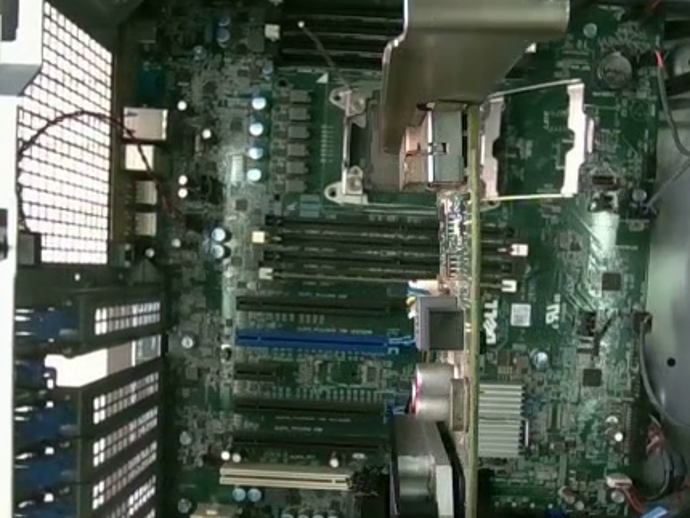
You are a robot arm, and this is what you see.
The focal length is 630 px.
How far do you reckon the gpu @ (443, 153) is from the motherboard @ (312, 231), in metres?
=> 0.253
Let me check the distance from pixel (241, 156) to pixel (238, 246). (in metres)
=> 0.053
Which is closer to the camera if you compare the motherboard @ (312, 231) and the gpu @ (443, 153)?
=> gpu
If you measured straight from pixel (291, 48) to pixel (653, 255) with a ruler, what would you get, in metres?
=> 0.250
Next: pixel (5, 74) or pixel (198, 295), which is closer to the camera?
=> pixel (5, 74)
Distance of pixel (238, 246) from the lens, in metres?
=> 0.381
